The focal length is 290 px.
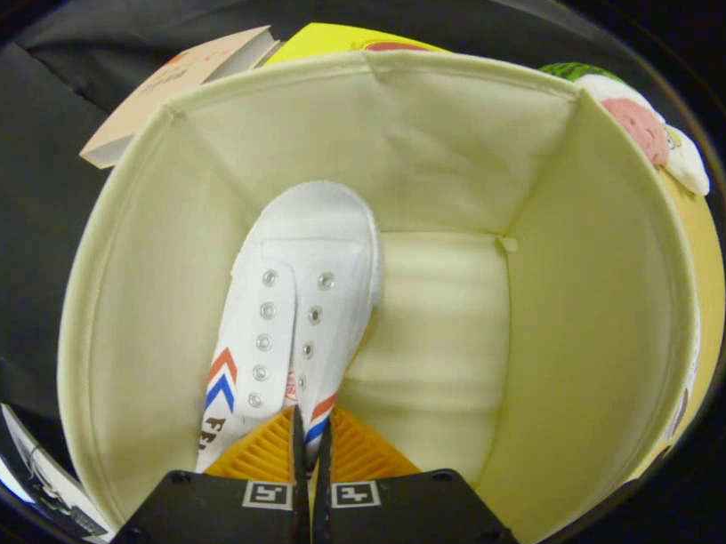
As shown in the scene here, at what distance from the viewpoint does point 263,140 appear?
4.88 inches

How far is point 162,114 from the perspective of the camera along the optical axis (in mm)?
85

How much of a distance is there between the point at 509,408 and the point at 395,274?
147 millimetres

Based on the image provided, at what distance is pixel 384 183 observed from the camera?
0.530 feet

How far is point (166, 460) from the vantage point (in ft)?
0.285

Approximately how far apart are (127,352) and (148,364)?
0.015 meters

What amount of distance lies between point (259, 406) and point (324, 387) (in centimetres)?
3.9

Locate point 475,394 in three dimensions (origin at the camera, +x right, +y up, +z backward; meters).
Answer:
(0.087, -0.100, -0.182)

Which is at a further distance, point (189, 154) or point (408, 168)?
point (408, 168)

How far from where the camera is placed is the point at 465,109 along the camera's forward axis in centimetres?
10.1

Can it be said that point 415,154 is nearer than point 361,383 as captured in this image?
Yes

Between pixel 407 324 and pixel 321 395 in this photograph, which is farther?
pixel 407 324

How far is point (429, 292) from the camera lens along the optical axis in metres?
0.210

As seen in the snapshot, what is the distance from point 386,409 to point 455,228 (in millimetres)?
161

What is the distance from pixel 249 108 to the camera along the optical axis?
0.101m

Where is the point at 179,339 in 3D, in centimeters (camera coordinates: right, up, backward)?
(-8.7, -3.7, -11.4)

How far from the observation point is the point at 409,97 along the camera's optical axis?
99 mm
